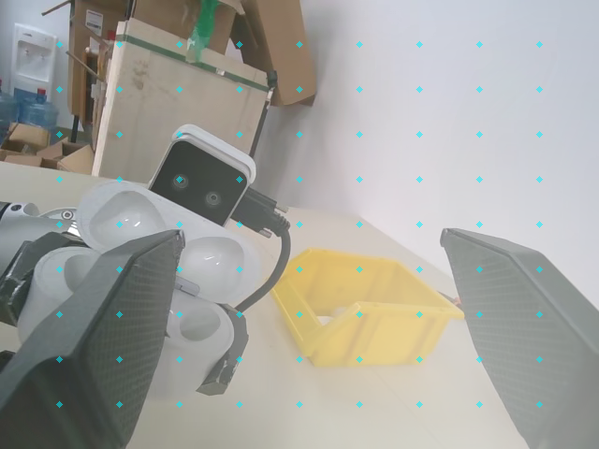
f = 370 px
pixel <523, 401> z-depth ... 68 mm
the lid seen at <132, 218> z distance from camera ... 114 mm
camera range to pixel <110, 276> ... 68 mm
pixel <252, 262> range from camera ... 124 mm
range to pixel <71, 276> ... 106 mm
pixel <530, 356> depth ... 67 mm
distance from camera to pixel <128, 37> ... 856 mm
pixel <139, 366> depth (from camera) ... 76 mm
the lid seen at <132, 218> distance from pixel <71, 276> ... 24 mm
